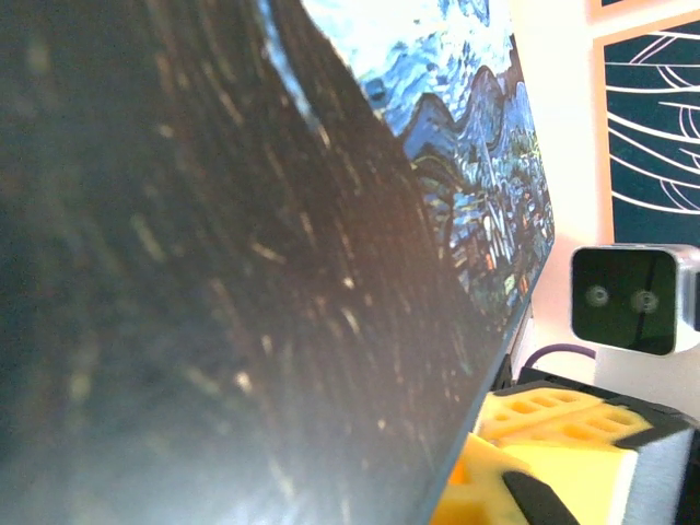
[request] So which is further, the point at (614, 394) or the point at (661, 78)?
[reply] point at (661, 78)
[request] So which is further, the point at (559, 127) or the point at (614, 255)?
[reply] point at (559, 127)
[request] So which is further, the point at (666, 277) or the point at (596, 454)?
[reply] point at (666, 277)
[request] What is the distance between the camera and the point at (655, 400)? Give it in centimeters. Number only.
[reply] 17.3
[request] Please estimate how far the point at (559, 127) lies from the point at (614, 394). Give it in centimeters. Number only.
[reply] 47.5
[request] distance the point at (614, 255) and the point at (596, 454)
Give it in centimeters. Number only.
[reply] 9.1
